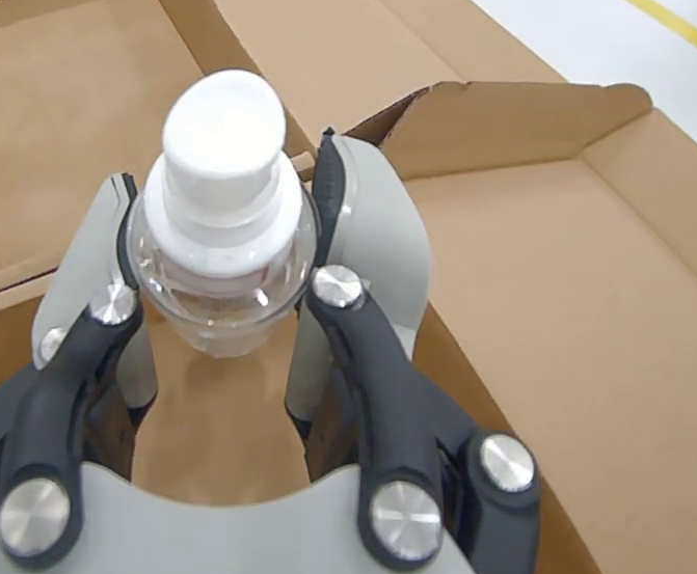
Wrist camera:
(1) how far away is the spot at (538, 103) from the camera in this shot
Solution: I'd estimate 28.1 cm.
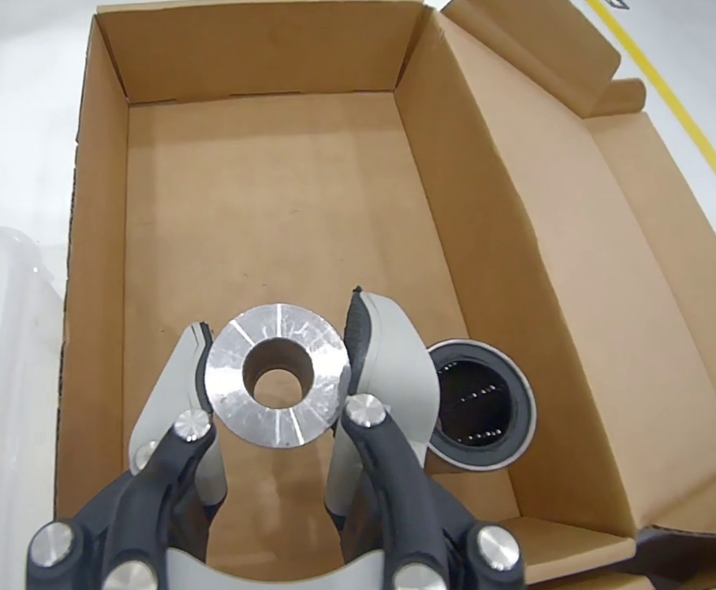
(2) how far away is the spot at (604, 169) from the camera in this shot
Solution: I'd estimate 36.3 cm.
